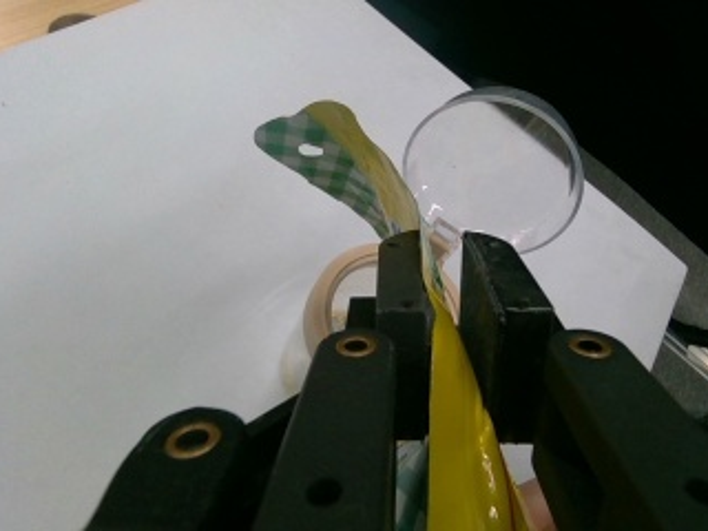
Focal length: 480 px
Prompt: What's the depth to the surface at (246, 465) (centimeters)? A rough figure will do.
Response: 6 centimeters.

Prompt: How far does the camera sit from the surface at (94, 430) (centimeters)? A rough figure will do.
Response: 26 centimeters.

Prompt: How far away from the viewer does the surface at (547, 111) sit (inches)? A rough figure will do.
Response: 7 inches.

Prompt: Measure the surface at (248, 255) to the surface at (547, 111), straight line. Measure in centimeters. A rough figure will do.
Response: 21 centimeters.

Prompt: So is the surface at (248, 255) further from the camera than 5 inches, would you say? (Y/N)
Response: Y.

